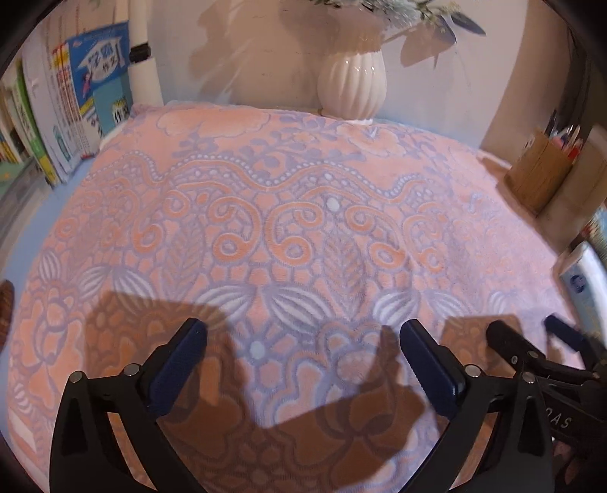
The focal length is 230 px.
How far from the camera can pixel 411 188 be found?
0.194m

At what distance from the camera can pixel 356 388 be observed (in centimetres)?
9.7

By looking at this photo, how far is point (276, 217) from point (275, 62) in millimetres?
290

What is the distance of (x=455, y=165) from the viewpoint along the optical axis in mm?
243

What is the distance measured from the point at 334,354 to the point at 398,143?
0.257m

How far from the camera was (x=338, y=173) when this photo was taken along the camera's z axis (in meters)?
0.194

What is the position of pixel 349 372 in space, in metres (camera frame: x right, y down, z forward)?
(0.024, 0.058, 0.101)

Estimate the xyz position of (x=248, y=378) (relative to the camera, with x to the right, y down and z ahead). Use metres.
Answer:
(-0.024, 0.058, 0.096)

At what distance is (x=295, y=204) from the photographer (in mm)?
166

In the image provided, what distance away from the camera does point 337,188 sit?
182mm

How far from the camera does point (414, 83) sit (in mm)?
271

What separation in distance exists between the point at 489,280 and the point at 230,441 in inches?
8.05

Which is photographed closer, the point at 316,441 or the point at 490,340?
the point at 316,441

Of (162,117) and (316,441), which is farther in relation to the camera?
(162,117)

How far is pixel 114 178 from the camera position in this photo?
16.0 cm

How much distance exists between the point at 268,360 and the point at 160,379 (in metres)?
0.053

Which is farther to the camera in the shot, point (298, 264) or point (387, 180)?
point (387, 180)
